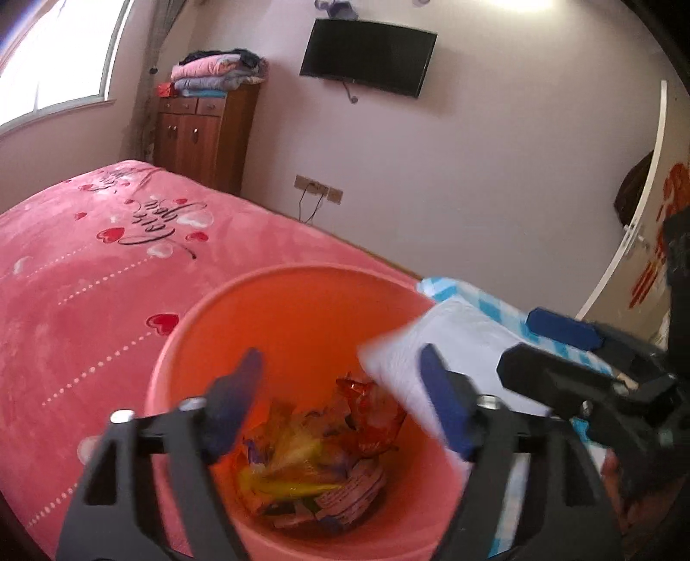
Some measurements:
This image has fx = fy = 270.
Q: Where in the image can you see a dark wall-mounted television?
A: (369, 56)
Q: How far is pixel (298, 148) from where the picture was taken in feet? Tell me briefly.
A: Roughly 5.2 feet from the viewpoint.
Q: What's the z-distance of pixel (428, 152) from the camera in feet? Tell me briefly.
A: 4.2 feet.
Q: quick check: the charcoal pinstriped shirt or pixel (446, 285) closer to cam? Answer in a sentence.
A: No charcoal pinstriped shirt in view, so I can't say.
